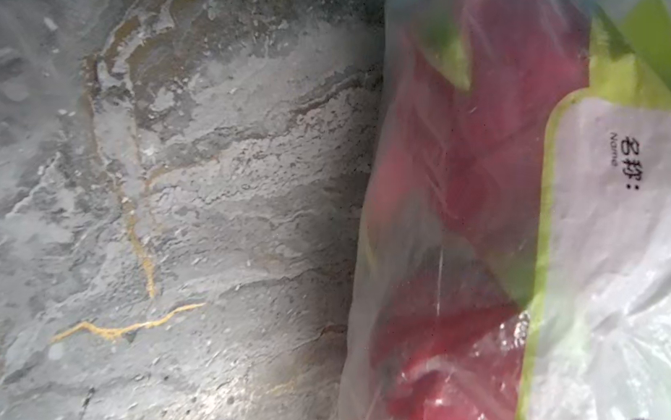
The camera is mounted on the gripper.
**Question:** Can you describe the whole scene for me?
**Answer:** A clear bag with something red inside lies on the right, with a white label area edged in green. The rest of the view is a grey, marble-like surface with a few golden-yellow veins running across it.

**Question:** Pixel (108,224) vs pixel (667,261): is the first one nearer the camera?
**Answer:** No

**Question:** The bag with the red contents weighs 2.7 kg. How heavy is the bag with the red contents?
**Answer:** 2.7 kg

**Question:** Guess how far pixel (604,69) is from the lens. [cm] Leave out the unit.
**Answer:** 13.4

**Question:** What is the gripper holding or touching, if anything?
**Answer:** Nothing visible; no gripper in view

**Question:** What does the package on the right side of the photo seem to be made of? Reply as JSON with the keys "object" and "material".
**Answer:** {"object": "package", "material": "plastic"}

